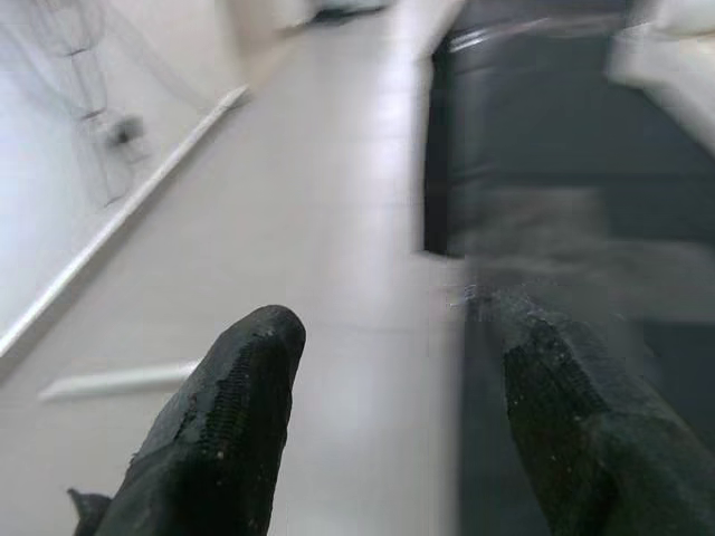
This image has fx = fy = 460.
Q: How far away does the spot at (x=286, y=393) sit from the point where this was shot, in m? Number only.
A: 0.087
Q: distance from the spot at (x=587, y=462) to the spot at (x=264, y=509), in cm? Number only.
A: 4.9
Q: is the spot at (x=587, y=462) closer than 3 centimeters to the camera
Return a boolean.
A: False
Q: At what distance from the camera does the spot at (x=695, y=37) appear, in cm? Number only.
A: 38.0
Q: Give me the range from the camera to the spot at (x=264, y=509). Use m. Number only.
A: 0.072
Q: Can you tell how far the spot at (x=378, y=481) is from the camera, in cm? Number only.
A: 85.0
